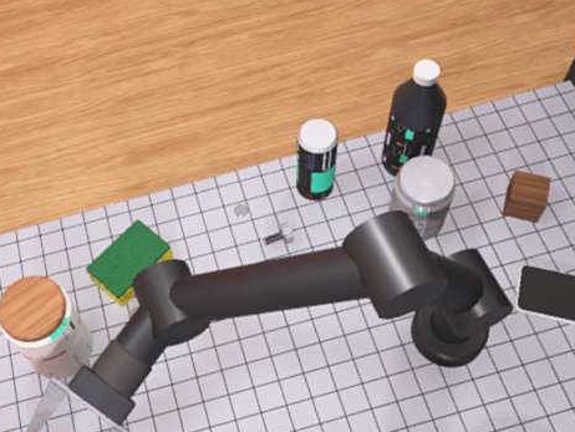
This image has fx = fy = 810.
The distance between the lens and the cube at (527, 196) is 110 centimetres.
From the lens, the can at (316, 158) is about 105 centimetres away.
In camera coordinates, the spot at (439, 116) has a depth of 105 centimetres.
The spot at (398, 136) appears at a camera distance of 108 centimetres.
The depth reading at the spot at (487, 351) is 105 centimetres.
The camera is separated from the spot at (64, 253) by 111 centimetres.
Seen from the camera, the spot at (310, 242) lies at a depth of 112 centimetres.
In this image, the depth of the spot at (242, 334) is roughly 106 centimetres.
